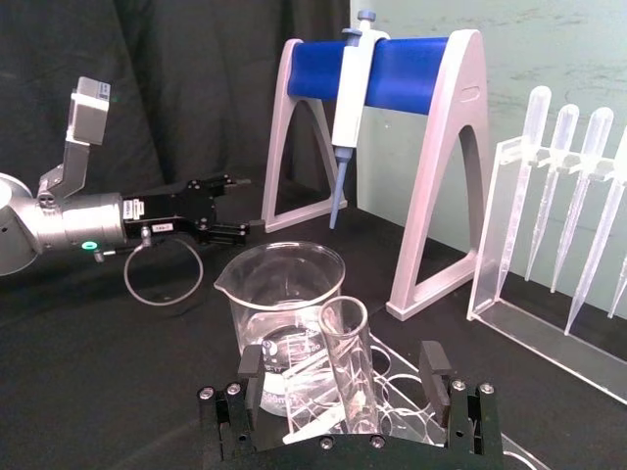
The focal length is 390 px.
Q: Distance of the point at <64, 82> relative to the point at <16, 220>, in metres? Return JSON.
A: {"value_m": 0.425}
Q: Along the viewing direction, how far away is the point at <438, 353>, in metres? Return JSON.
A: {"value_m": 0.153}
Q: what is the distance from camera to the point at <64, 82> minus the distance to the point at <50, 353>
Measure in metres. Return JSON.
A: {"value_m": 0.276}
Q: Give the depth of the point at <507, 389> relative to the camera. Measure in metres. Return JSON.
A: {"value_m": 0.329}
